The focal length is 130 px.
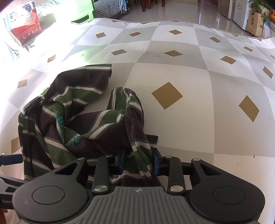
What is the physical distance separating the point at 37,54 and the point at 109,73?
0.566 m

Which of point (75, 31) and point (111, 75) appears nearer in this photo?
point (111, 75)

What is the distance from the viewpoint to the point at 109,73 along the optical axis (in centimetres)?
24.1

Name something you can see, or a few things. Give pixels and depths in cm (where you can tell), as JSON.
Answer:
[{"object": "red Christmas-patterned bag", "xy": [25, 25]}, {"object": "shirt", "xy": [77, 121], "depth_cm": 19.5}, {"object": "tablecloth", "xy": [189, 86], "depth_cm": 22.7}]

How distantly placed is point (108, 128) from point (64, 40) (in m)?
0.661

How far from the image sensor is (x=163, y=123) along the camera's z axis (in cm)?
19.6

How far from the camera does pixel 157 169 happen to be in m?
0.093

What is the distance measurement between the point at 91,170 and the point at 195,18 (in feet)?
7.199

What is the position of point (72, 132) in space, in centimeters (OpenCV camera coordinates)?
(-10.0, 3.1, 18.1)

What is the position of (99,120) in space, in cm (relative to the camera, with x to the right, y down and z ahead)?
(-5.4, 1.2, 17.6)

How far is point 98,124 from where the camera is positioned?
0.175 meters

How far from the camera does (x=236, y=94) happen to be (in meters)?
0.200

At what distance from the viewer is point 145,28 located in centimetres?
51.6

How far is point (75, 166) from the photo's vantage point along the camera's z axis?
0.077 metres

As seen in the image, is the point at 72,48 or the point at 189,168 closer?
the point at 189,168

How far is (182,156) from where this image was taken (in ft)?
0.531

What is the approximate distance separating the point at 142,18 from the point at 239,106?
1.732m
